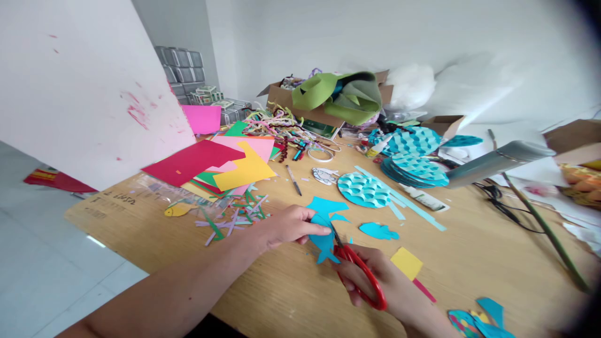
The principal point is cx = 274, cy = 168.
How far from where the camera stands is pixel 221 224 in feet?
0.948

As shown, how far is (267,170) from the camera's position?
40.5 centimetres

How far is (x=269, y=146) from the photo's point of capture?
0.484 metres

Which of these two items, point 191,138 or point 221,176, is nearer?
point 221,176

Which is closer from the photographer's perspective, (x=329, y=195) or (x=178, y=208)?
(x=178, y=208)

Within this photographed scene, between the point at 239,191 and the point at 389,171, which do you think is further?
the point at 389,171

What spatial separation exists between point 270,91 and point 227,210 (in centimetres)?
55.1

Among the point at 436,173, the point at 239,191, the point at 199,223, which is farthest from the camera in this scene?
the point at 436,173

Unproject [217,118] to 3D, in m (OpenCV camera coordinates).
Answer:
(-0.214, -0.250, 0.552)

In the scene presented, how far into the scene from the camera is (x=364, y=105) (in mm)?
391

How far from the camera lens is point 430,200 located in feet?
1.248

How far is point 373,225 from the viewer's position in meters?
0.329

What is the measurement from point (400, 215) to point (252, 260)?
372 mm

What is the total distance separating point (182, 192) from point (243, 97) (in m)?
1.337

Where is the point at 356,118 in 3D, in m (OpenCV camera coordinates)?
(0.207, -0.168, 0.371)

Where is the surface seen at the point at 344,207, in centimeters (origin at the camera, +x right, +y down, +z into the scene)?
(16.9, 12.4, 35.5)

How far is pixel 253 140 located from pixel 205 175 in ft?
0.734

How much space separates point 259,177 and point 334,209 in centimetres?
20.9

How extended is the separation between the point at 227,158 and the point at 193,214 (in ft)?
0.683

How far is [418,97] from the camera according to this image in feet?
2.116

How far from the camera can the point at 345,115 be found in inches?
15.05

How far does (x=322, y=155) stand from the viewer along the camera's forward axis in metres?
0.513

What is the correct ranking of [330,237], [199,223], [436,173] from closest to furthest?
[330,237] < [199,223] < [436,173]
